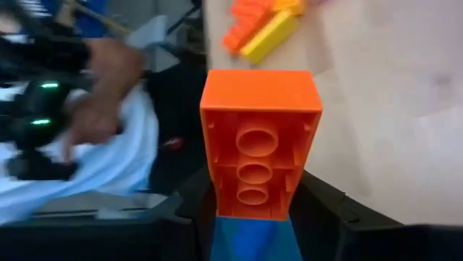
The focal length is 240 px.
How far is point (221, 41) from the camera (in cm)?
38.4
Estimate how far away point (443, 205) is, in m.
0.171
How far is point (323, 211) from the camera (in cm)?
6.9
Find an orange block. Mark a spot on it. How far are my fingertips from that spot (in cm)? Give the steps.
Where the fingertips would meet: pixel (254, 172), depth ≈ 10.9 cm
Orange block: pixel (261, 106), depth ≈ 6.4 cm
Forward = object depth − fingertip depth = 6.4 − 10.9 = -4.5 cm
Right of the fingertips ≈ -0.2 cm
Down from the fingertips ≈ -2.6 cm
Total distance = √(forward² + right² + down²) = √((-4.5)² + (-0.2)² + (-2.6)²) = 5.2 cm
